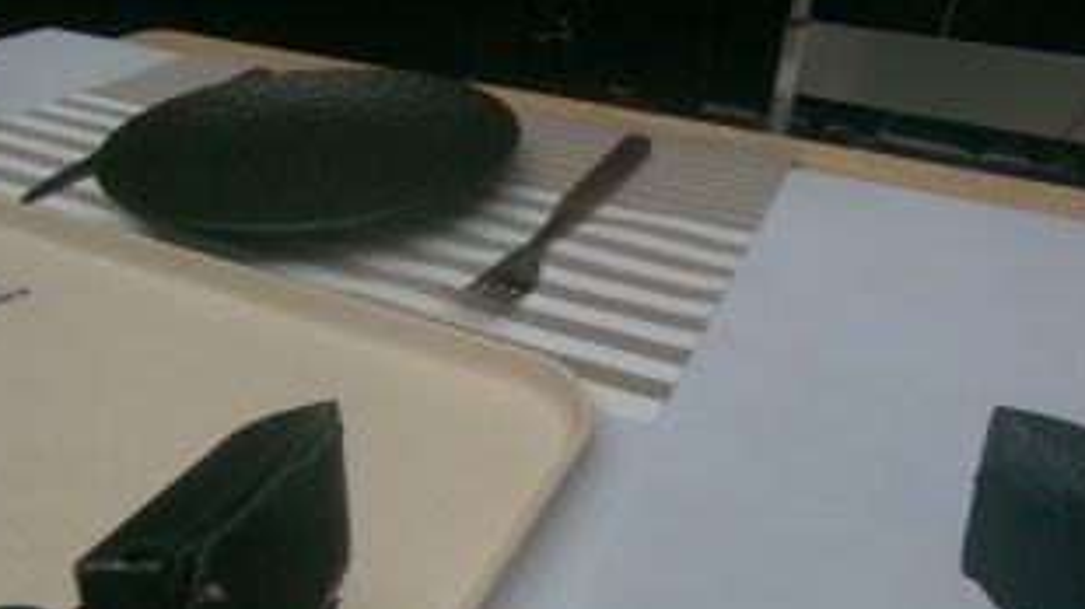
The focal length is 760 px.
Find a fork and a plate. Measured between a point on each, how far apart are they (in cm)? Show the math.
Fork: pixel (512, 278), depth: about 32.7 cm
Plate: pixel (306, 152), depth: about 41.1 cm
Offset across the image: about 14.5 cm
Depth offset = 41.1 - 32.7 = 8.4 cm
Straight-line distance = sqrt(offset across the image^2 + depth offset^2) = sqrt(14.5^2 + 8.4^2) = 16.8 cm
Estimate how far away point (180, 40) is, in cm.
65.5
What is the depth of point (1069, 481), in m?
0.08
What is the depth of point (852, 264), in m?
0.35
